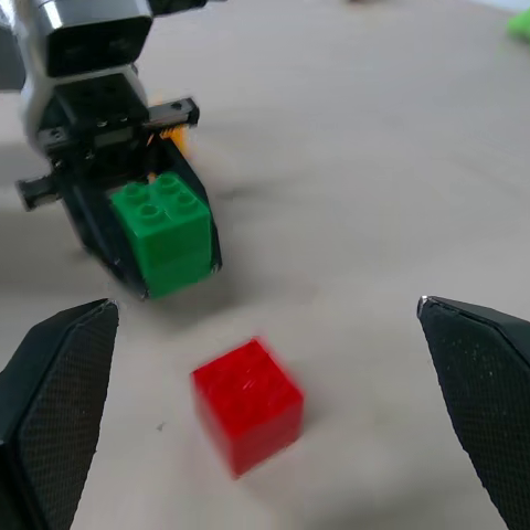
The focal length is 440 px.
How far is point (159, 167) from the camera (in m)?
0.23
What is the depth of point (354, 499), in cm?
15.4
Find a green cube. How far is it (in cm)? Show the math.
Position in the image: (165, 220)
Edges: (151, 183), (192, 283)
Span in pixels = √((192 − 151)² + (283 − 183)²) = 108 px
True span ≈ 4.5 cm
Distance from the camera = focal length × true span / span in pixels = 440 × 4.5 / 108 = 18.3 cm
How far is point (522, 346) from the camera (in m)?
0.07
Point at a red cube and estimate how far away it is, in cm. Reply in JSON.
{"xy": [248, 402], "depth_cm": 14.8}
